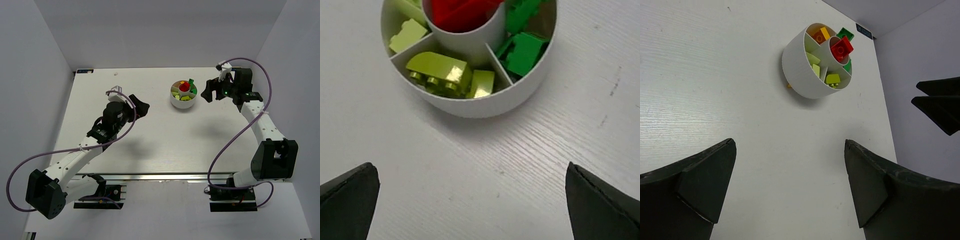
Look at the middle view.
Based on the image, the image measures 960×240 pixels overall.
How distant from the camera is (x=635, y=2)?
37.0 centimetres

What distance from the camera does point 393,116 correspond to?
0.375 metres

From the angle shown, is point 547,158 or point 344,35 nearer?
point 547,158

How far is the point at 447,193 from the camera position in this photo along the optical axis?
1.148 ft

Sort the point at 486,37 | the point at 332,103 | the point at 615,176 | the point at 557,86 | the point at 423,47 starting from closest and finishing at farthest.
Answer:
the point at 486,37 < the point at 423,47 < the point at 615,176 < the point at 557,86 < the point at 332,103

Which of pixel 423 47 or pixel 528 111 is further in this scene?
pixel 528 111

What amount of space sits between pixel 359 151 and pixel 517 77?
19.2 cm

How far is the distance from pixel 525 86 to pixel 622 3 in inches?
6.81

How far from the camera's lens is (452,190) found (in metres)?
0.350

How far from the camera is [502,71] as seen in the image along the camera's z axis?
274mm

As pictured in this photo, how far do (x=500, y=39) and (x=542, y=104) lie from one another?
0.323 ft

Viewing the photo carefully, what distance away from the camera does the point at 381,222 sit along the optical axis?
352 mm

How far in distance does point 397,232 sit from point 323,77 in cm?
19.3

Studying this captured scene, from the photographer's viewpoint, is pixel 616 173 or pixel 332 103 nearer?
pixel 616 173

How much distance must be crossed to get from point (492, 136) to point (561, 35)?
0.426ft

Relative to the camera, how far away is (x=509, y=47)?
0.296 metres

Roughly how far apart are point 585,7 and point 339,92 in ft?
0.931

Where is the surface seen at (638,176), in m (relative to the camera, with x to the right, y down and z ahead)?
(0.153, 0.054, 0.330)

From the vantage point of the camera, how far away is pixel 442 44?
0.284 m

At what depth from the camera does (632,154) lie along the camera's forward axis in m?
0.336

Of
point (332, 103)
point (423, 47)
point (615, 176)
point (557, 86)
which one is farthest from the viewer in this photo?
point (332, 103)

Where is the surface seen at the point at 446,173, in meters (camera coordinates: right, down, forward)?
(-0.034, 0.054, 0.355)

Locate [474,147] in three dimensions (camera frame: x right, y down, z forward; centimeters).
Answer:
(-0.5, 2.8, 35.7)
